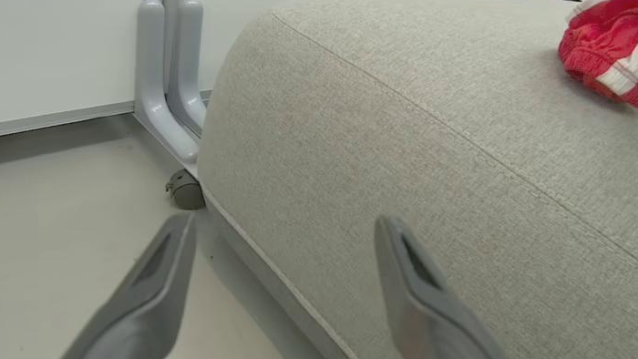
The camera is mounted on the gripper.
Which of point <296, 214> and point <128, 91> is the camera farther from?
point <128, 91>
30 cm: is the dark castor at <185, 191> farther than that from the camera? Return a boolean.
true
Say which is more distant from the camera: point <206, 37> or point <164, 266>.
point <206, 37>
How far away from the viewer does point <603, 216> sit in cm?
28.5 cm
the depth at point <611, 136> in cm?
33.2 cm
